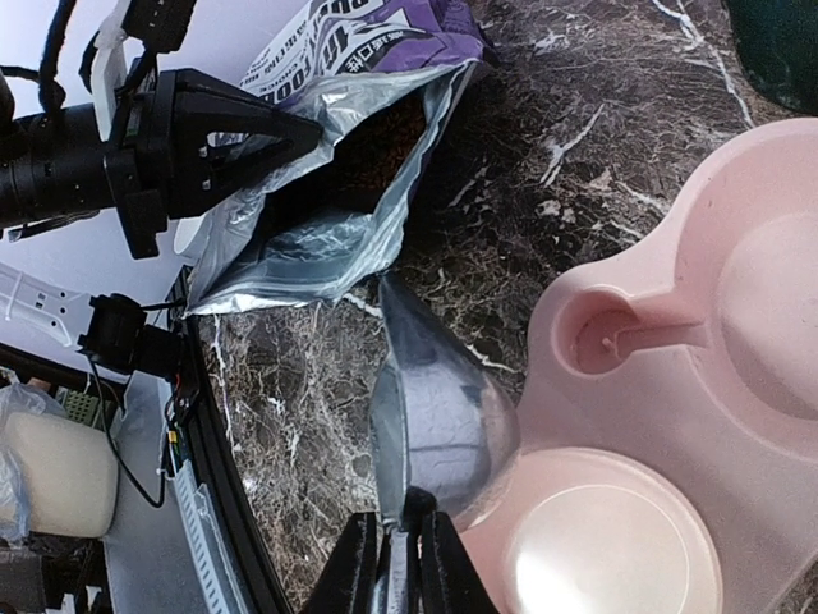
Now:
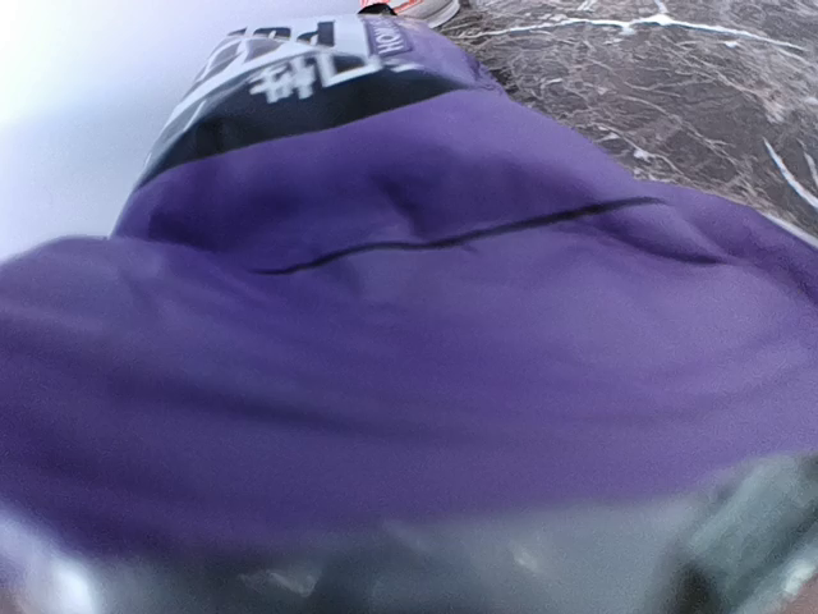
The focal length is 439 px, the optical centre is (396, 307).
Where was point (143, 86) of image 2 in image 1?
[217, 36]
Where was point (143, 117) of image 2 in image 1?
[218, 59]
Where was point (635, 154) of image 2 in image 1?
[567, 16]
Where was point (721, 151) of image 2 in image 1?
[619, 4]
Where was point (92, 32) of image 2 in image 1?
out of view
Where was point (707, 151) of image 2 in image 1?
[610, 5]
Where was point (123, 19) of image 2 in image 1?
out of view
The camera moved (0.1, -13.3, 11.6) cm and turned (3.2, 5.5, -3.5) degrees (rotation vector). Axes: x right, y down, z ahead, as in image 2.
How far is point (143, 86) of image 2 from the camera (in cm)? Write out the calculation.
Same point in image 1: (217, 36)
Lens distortion: too large to triangulate
Depth ≈ 40.4 cm
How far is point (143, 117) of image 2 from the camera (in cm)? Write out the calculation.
Same point in image 1: (218, 59)
Lens distortion: too large to triangulate
Depth ≈ 42.2 cm
